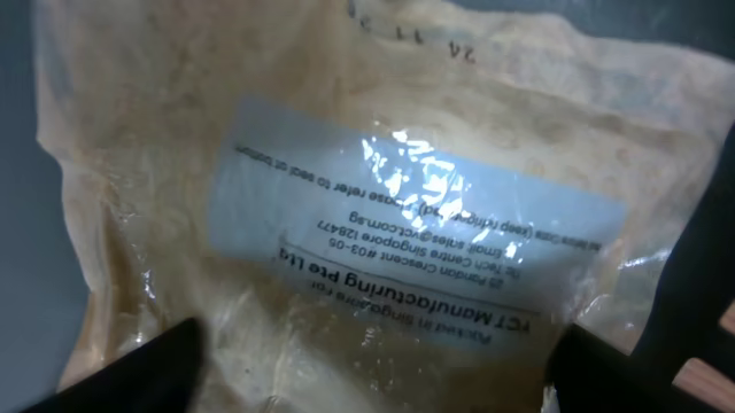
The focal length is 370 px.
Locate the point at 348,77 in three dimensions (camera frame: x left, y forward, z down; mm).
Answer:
(5, 90, -31)

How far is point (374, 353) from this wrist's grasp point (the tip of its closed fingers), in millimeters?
7

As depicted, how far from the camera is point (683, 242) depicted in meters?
0.085

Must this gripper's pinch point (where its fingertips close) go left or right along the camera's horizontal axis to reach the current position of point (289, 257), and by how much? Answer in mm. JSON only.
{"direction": "left", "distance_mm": 18}

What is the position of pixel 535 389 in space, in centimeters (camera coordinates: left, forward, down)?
(-3.8, 8.5, 4.2)

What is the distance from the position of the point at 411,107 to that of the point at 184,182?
59mm

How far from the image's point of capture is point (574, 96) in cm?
8.4

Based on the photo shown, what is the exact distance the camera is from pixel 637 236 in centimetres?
8.6

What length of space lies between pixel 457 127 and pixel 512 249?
1.22 inches

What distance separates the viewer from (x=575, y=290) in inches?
3.36

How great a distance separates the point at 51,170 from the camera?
95mm

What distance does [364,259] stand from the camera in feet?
0.286

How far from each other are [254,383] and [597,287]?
0.276 feet

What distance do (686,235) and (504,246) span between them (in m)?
0.042

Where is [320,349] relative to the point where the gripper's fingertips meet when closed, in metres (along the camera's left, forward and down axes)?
(0.011, -0.004, 0.001)

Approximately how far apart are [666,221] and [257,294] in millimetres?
98

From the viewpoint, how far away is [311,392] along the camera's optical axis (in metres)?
0.089

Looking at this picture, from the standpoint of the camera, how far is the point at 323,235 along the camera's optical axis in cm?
8.8

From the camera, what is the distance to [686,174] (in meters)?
0.084

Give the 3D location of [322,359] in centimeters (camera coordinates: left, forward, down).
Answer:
(1.1, 9.1, 3.7)

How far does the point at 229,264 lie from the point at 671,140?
10.7 centimetres
